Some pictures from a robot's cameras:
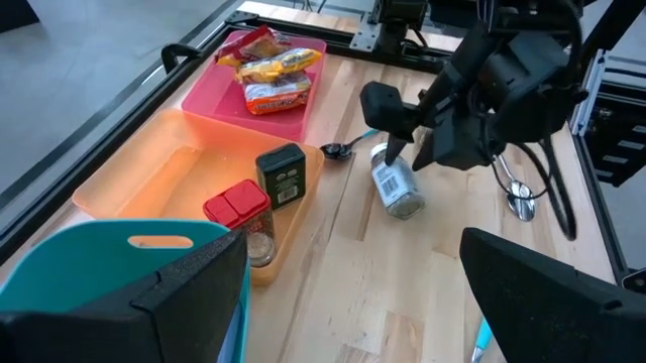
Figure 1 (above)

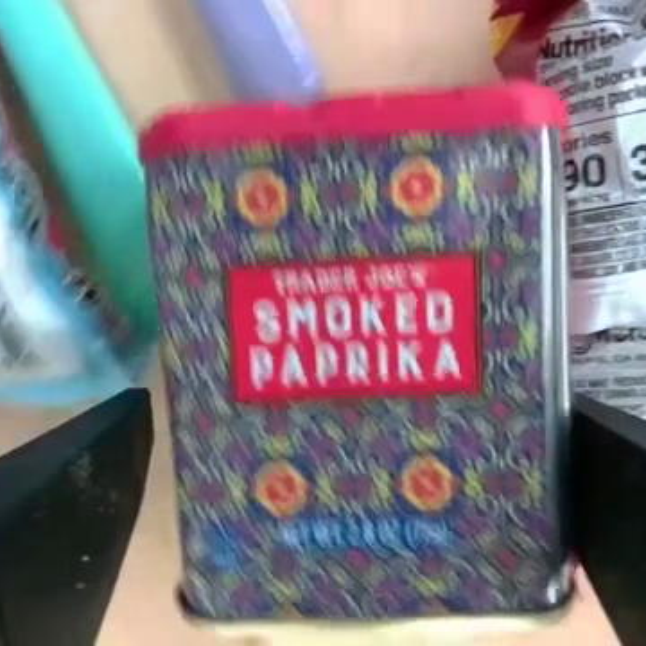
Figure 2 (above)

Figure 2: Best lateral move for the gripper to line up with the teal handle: left.
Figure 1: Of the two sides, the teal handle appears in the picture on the right.
